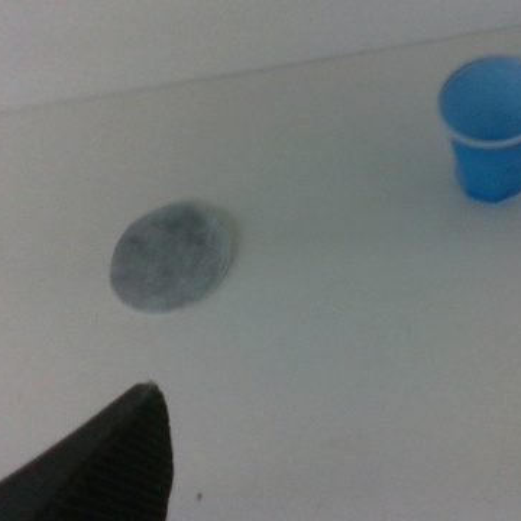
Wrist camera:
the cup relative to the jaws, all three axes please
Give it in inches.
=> right: 3.9, up: 1.2, forward: 13.0
